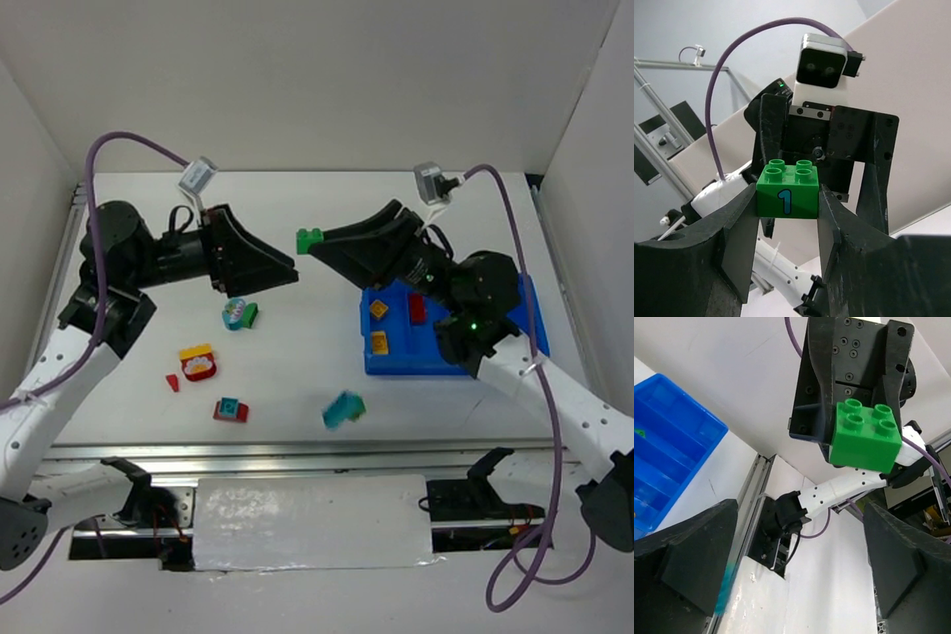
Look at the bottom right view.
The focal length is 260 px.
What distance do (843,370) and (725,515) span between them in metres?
0.146

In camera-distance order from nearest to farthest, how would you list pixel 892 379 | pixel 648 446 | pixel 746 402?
pixel 892 379 → pixel 648 446 → pixel 746 402

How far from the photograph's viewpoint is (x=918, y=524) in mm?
4058

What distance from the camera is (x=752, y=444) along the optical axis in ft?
2.913

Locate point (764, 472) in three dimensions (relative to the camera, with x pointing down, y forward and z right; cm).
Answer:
(-0.9, 84.3, -8.9)

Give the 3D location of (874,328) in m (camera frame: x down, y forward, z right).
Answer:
(-0.116, 0.200, 0.064)

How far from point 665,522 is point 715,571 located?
0.463 m

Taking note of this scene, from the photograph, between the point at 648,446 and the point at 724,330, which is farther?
the point at 724,330

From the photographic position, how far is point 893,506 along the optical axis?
3421mm

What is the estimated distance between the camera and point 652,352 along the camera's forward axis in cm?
74.1

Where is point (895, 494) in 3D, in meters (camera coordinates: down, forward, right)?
(0.270, 3.500, 1.422)

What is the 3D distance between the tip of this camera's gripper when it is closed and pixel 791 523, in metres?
0.461

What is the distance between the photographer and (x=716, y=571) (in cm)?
12.0

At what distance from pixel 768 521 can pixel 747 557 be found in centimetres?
10.5

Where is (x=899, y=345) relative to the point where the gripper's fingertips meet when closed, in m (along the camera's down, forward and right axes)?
(-0.115, 0.039, 0.076)

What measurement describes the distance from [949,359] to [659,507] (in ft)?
2.449

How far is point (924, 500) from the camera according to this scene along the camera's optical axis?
124.91 inches

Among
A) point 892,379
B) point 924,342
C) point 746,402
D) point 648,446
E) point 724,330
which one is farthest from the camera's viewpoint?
point 746,402

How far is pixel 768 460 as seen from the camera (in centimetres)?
89.1

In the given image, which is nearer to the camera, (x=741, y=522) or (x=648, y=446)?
(x=648, y=446)

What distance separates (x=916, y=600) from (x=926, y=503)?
3550 mm

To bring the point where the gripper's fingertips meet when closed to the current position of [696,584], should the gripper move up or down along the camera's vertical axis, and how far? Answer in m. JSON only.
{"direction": "down", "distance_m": 0.024}

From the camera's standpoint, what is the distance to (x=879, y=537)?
0.111 meters

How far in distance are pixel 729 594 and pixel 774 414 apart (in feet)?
1.683

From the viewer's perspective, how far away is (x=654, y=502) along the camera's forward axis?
50.5 centimetres

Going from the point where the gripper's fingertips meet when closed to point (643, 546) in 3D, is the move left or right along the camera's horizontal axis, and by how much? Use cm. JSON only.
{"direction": "left", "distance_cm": 4.9}

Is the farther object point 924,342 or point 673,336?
point 673,336
